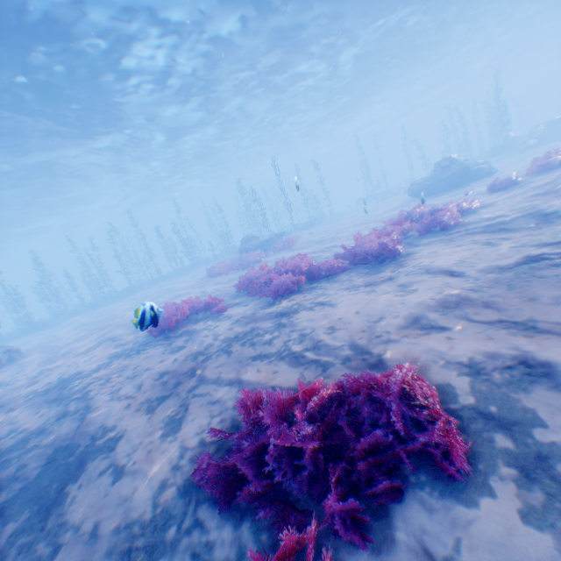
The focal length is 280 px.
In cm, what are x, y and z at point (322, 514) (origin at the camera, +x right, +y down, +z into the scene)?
(35, 200, 239)

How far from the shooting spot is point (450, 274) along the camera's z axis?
5.32 m

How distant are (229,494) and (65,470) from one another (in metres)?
2.97

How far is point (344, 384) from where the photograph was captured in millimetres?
2977

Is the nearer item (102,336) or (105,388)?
(105,388)

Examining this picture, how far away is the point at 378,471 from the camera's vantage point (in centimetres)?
227

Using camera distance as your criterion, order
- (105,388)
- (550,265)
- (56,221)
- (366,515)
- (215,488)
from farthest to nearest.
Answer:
(56,221) → (105,388) → (550,265) → (215,488) → (366,515)

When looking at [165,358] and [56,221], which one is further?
[56,221]

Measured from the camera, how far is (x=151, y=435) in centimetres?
406

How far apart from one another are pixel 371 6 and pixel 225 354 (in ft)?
79.3

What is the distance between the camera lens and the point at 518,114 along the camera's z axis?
1698 inches

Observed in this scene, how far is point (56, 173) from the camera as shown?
85.0 feet

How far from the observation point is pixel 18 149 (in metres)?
19.8

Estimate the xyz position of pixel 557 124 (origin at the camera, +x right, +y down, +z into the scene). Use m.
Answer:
(25.17, -14.24, 25.53)

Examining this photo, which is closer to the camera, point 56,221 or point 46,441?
point 46,441

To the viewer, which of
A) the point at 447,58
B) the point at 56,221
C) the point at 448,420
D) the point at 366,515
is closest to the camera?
the point at 366,515

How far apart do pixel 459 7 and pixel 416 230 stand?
26.2m

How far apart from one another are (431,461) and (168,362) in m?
5.33

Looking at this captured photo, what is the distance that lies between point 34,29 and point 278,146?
3709 cm

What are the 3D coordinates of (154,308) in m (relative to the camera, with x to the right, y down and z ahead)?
(-2.31, 0.52, 5.15)

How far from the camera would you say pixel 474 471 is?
2170 mm

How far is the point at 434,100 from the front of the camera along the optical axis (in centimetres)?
5359

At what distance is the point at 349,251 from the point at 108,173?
32.2m
